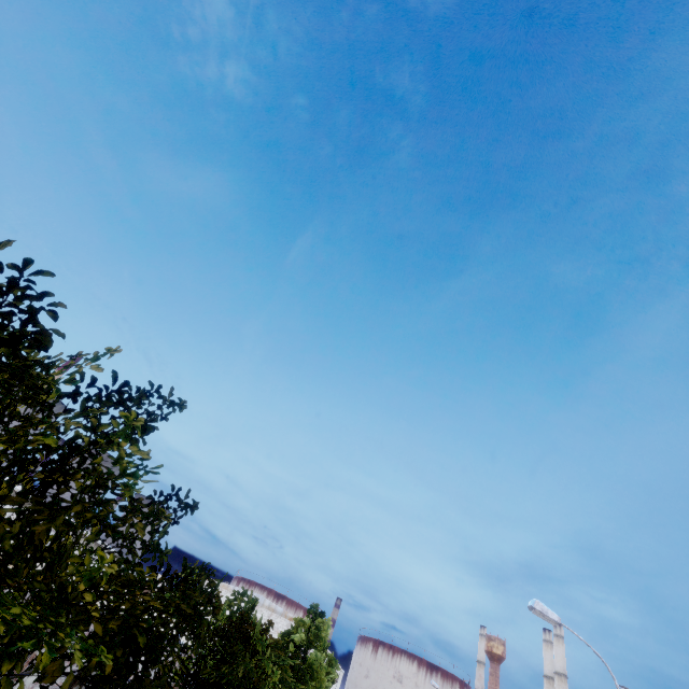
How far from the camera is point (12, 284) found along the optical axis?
125 inches

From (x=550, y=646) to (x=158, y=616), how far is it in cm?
10850

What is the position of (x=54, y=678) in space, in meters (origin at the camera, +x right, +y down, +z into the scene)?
(-2.57, 2.96, 3.05)

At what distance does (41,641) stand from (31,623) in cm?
75

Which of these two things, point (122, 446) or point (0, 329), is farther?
point (122, 446)

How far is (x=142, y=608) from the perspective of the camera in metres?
3.29

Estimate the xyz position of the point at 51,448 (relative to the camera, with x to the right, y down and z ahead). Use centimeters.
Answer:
(-323, 114, 379)

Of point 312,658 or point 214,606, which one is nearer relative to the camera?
point 214,606

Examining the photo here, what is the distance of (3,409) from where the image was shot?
9.00ft

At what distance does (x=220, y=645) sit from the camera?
36.7 feet

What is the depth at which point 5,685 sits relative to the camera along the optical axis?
3.38 metres

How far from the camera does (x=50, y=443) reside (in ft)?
11.7

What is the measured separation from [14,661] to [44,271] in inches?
141

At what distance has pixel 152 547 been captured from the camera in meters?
5.85

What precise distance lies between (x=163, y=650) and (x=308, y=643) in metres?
18.2

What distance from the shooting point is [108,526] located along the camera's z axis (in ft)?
9.82

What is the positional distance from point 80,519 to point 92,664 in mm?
1309

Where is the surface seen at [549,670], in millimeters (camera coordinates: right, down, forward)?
(43867, 69658, 73688)

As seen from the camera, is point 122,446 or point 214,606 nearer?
point 122,446

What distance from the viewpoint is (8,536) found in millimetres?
3633

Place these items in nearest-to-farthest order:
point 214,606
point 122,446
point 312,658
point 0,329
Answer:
1. point 0,329
2. point 122,446
3. point 214,606
4. point 312,658

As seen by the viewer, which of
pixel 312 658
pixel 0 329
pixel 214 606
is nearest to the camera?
pixel 0 329

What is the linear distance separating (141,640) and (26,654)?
1.17 metres
